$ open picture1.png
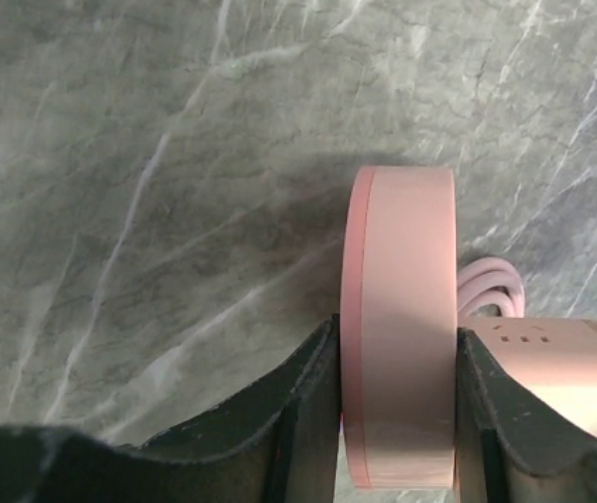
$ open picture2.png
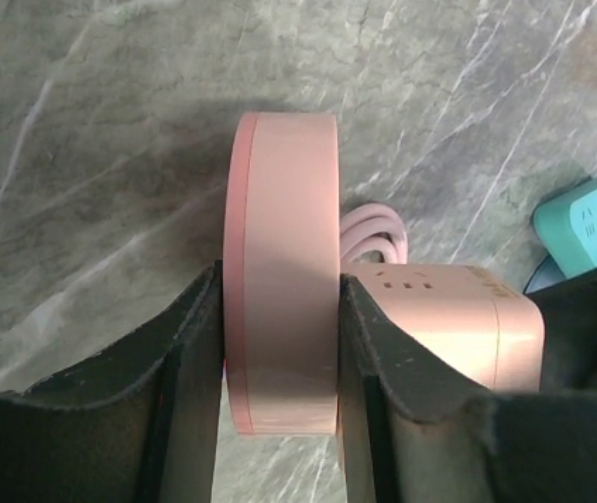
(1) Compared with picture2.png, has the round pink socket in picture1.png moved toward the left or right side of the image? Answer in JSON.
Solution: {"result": "right"}
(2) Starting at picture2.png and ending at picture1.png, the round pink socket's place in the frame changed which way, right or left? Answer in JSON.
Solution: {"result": "right"}
